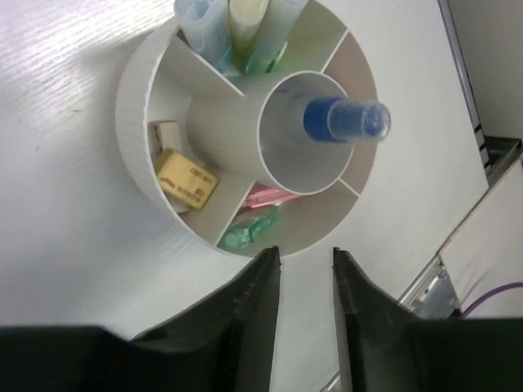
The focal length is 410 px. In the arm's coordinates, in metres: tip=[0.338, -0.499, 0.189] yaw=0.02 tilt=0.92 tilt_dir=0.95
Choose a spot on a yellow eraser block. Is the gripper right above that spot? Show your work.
Yellow eraser block: at (185, 179)
Spot straight below the gripper: (190, 210)
Offset right in the image ≈ -0.003 m
Offset up in the image ≈ 0.018 m
Image right, in the arm's axes = (cos(yaw), sin(yaw)) = (cos(0.02), sin(0.02)) = (1.000, 0.020)
Image up, in the arm's axes = (-sin(yaw), cos(yaw)) = (-0.020, 1.000)
Move = offset right × image right + offset up × image up = -0.003 × (1.000, 0.020) + 0.018 × (-0.020, 1.000) = (-0.003, 0.018) m
Target = tip + move = (0.338, -0.499) + (-0.003, 0.018) = (0.335, -0.481) m
Length of the move = √((-0.003)² + 0.018²) = 0.018 m
Lined up (within 0.02 m)? 0.018 < 0.02, so yes
